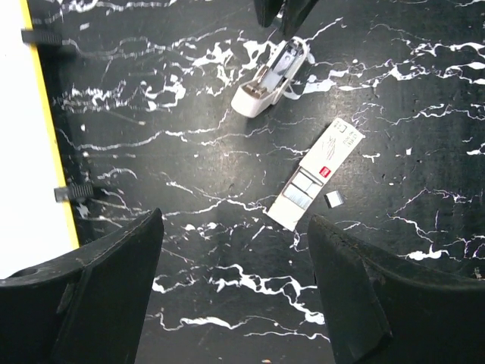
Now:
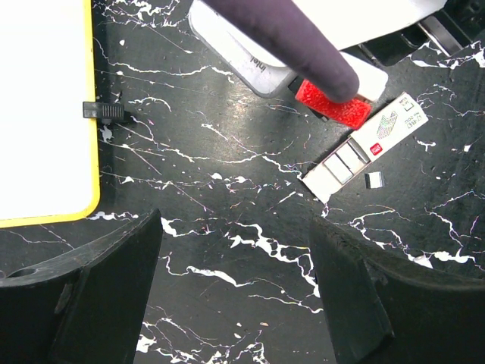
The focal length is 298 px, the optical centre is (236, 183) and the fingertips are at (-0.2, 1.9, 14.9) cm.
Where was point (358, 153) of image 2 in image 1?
[312, 178]
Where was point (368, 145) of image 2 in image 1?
[317, 169]
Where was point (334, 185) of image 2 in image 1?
[298, 212]
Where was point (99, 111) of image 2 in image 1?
[70, 193]
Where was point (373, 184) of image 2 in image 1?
[333, 203]
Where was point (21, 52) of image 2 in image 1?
out of view
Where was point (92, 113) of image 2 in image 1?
[64, 196]
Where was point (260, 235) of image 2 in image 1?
[242, 274]
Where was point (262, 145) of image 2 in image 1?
[224, 190]
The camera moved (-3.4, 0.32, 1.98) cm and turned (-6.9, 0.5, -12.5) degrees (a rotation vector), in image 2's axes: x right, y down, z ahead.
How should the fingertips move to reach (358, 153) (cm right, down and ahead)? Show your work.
Match in image 1: (312, 178)
Lens distortion: small
Corrected for the turn = (312, 178) rotated by (6.9, -0.5, 12.5) degrees = (313, 159)
Shift in x = 313 − 358 = -45 px
Pixels from centre = 313 − 236 = 77 px
Depth = (focal length × move right − pixels from centre × move ahead) ÷ shift = (298 × (-3.4) − 77 × 1.98) ÷ (-45) = (-1013.2 − 152.46) ÷ (-45) = -1165.66 ÷ (-45) = 25.9 cm
Right of the camera = (x − centre x) × depth ÷ focal length = (358 − 236) × 25.9 ÷ 298 = 10.6 cm
Down from the camera = (y − centre y) × depth ÷ focal length = (153 − 183) × 25.9 ÷ 298 = -2.6 cm
Offset = (right, down, depth) − fingertips = (10.6, -2.6, 25.9) − (-0.2, 1.9, 14.9) = (10.8, -4.5, 11.0) cm
Would closing now pinch that exact spot? no
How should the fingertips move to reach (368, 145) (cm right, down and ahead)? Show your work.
Match in image 1: (317, 169)
Lens distortion: small
Corrected for the turn = (317, 169) rotated by (6.9, -0.5, 12.5) degrees = (320, 151)
Shift in x = 320 − 368 = -48 px
Pixels from centre = 320 − 236 = 84 px
Depth = (focal length × move right − pixels from centre × move ahead) ÷ shift = (298 × (-3.4) − 84 × 1.98) ÷ (-48) = (-1013.2 − 166.32) ÷ (-48) = -1179.52 ÷ (-48) = 24.6 cm
Right of the camera = (x − centre x) × depth ÷ focal length = (368 − 236) × 24.6 ÷ 298 = 10.9 cm
Down from the camera = (y − centre y) × depth ÷ focal length = (145 − 183) × 24.6 ÷ 298 = -3.1 cm
Offset = (right, down, depth) − fingertips = (10.9, -3.1, 24.6) − (-0.2, 1.9, 14.9) = (11.1, -5.0, 9.7) cm
Would closing now pinch that exact spot? no
